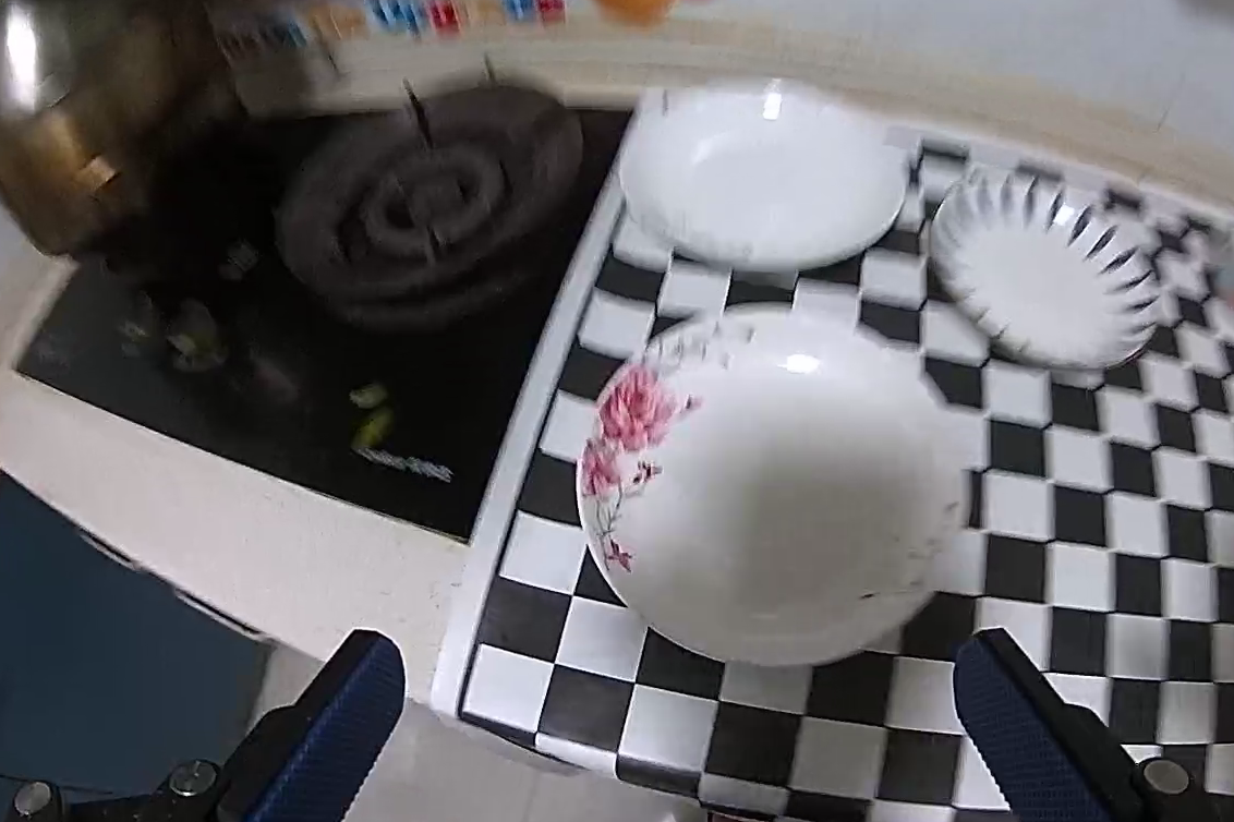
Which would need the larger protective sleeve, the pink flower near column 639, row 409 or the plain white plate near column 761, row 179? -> the plain white plate
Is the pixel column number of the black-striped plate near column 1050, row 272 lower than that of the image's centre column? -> no
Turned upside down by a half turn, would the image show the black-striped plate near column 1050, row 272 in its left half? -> yes
